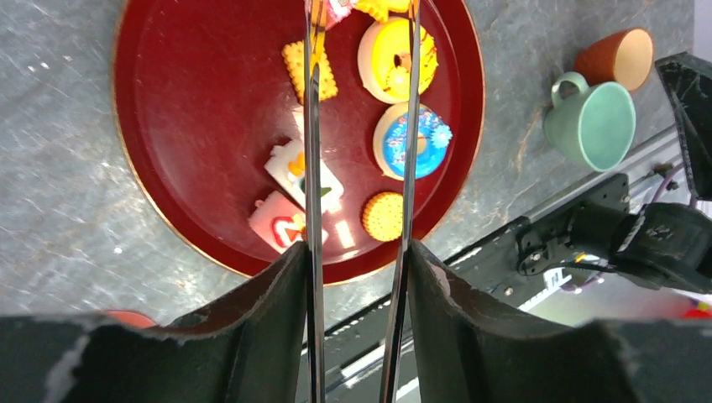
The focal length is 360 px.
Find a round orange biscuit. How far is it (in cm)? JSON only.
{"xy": [384, 216], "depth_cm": 34.2}
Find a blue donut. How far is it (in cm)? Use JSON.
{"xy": [431, 154], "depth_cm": 32.4}
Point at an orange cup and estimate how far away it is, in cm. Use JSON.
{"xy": [617, 57], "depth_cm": 36.5}
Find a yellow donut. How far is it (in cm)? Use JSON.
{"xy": [399, 59], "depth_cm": 29.8}
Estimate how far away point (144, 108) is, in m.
0.255
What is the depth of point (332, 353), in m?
0.372
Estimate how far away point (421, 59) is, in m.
0.297
